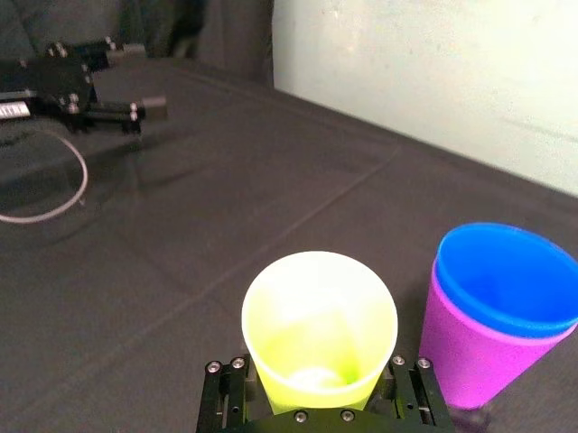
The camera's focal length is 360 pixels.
* **z offset the point at (x=528, y=30) from the point at (x=390, y=167):** 12.7cm
* **z offset the point at (x=268, y=64) from the point at (x=145, y=301):** 54.7cm
* **z offset the point at (x=547, y=41) from the point at (x=528, y=191):** 15.8cm
* **range to the point at (x=151, y=198):** 36.5cm
* **the point at (x=151, y=198) → the point at (x=390, y=167) length:** 26.4cm
